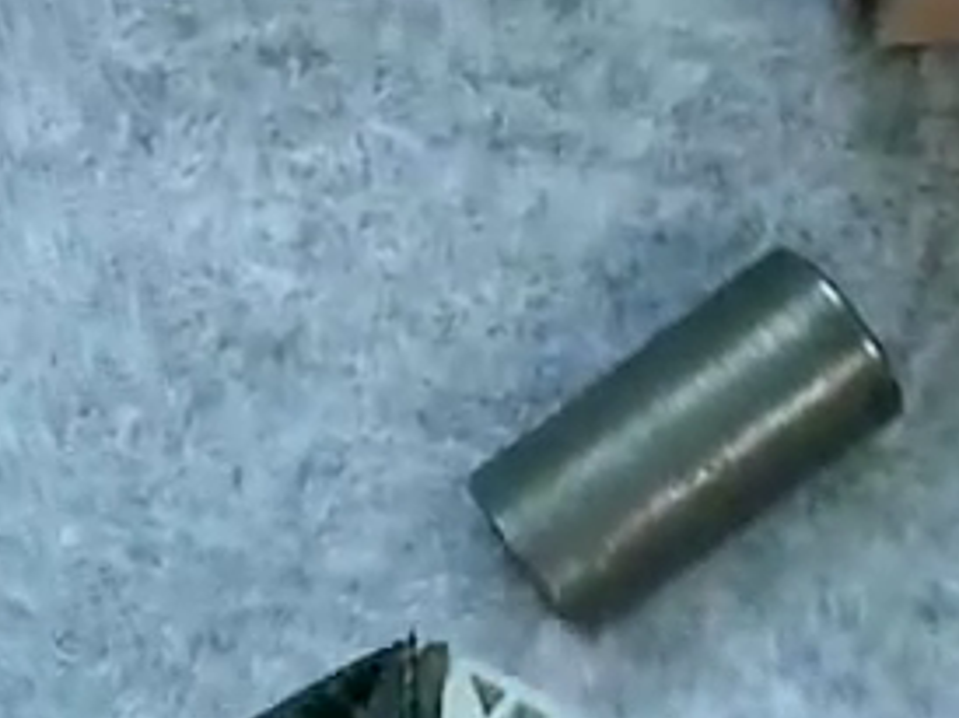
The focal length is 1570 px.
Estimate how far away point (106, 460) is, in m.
0.142
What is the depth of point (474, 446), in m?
0.140
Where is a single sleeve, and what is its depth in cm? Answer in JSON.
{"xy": [687, 436], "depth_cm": 12.5}
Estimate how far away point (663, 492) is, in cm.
12.5
